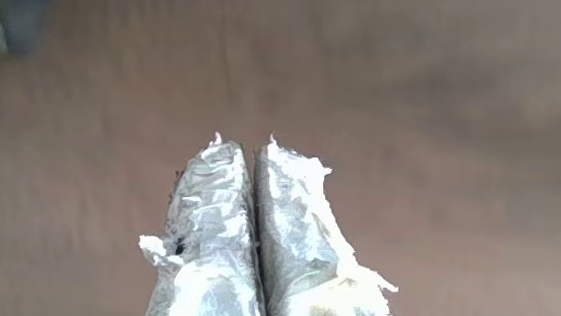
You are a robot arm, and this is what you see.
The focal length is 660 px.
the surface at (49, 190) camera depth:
608mm
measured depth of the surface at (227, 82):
635mm
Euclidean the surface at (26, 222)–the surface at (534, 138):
482mm
